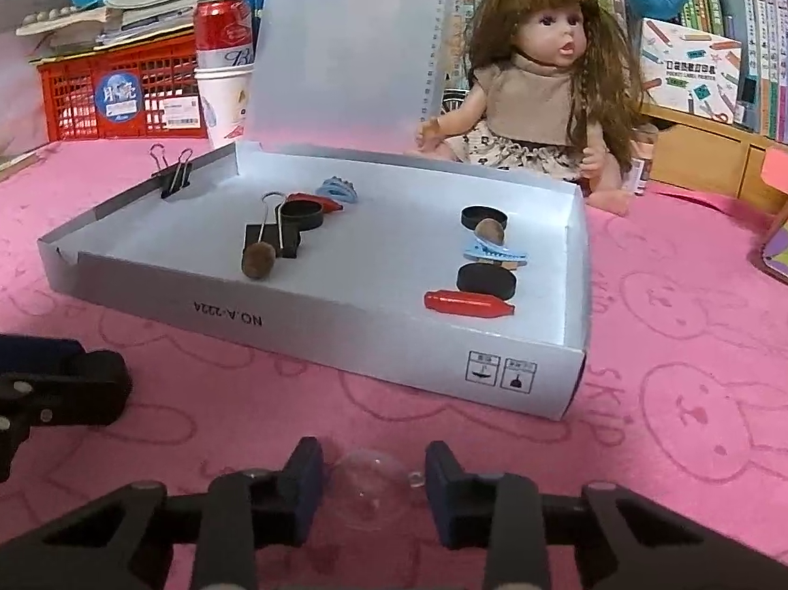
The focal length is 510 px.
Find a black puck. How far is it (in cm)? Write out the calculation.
Pixel: (481, 277)
Edges: (458, 273), (516, 285)
Size in the image = √((516 − 458)² + (285 − 273)²) = 59 px
Physical size ≈ 3.3 cm
Depth = focal length × physical size / size in the image = 510 × 3.3 / 59 = 28.5 cm
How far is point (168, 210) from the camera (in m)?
0.360
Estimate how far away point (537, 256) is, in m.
0.315
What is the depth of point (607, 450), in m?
0.182
